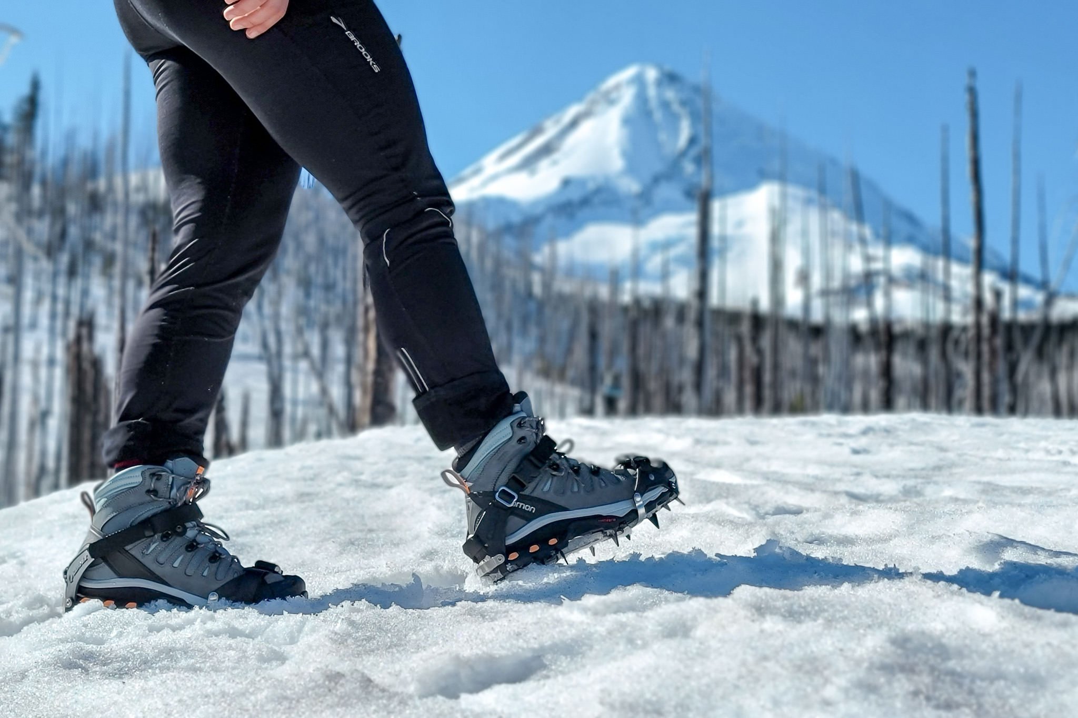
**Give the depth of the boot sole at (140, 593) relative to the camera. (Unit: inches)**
63.1 inches

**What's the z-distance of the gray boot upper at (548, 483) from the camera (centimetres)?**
161.5 centimetres

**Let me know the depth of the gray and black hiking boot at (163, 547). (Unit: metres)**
1.609 metres

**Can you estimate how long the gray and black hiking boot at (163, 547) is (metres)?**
0.276 metres

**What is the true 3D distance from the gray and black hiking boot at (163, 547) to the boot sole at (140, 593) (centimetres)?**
6.2 centimetres

